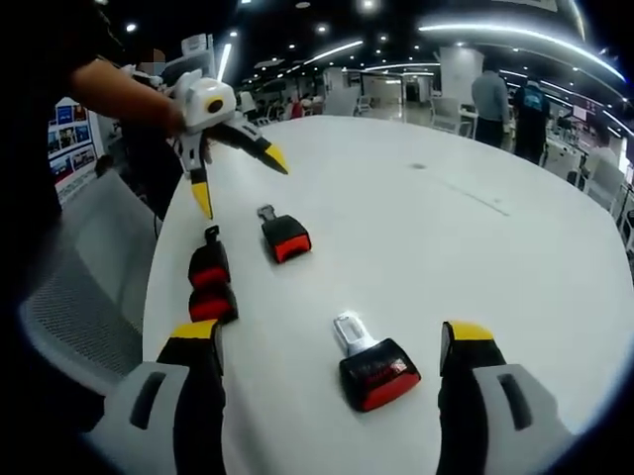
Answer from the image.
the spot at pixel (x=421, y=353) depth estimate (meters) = 0.145
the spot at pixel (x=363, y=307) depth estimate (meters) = 0.196
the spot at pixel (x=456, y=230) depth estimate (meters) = 0.270
